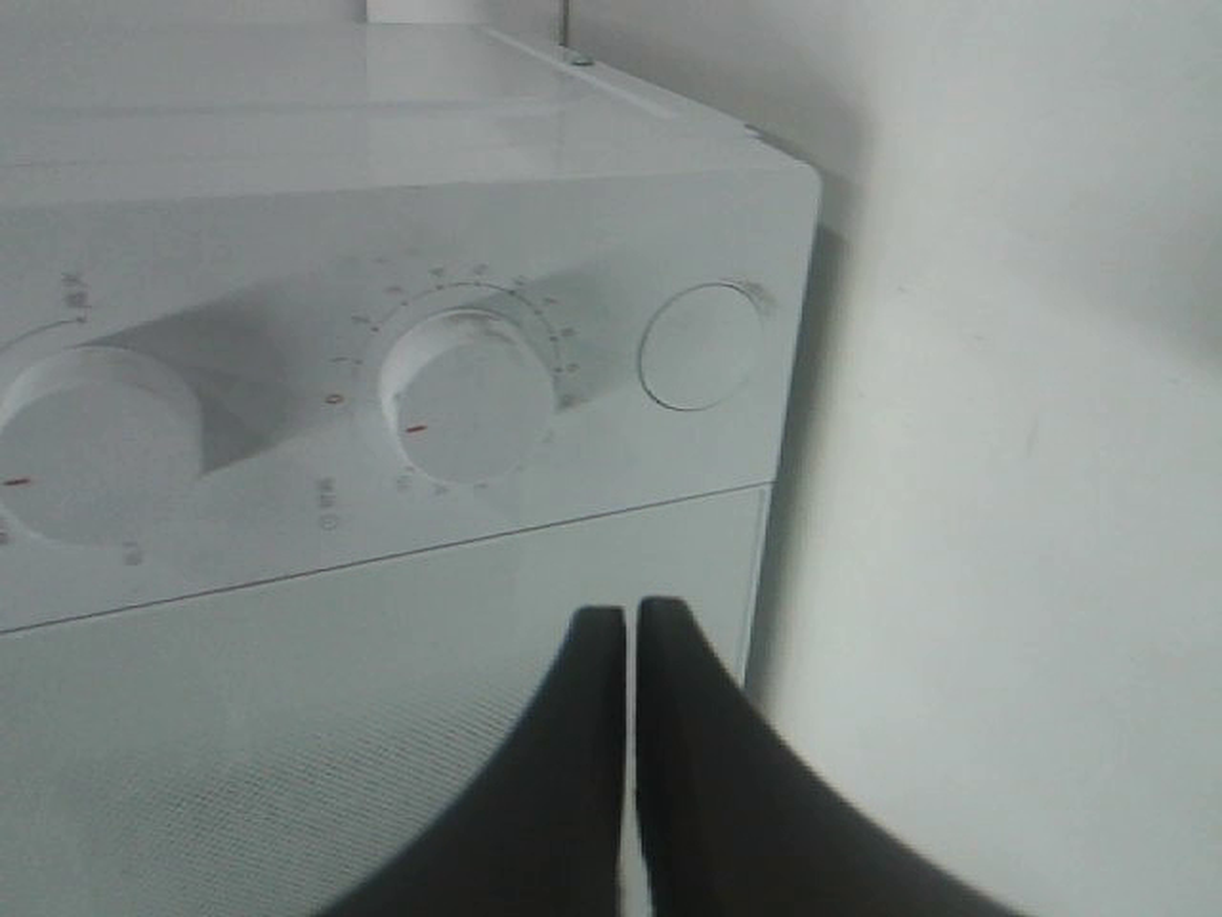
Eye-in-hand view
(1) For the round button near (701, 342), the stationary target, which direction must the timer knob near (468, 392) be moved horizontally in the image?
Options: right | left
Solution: right
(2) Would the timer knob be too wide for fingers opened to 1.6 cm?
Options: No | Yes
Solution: Yes
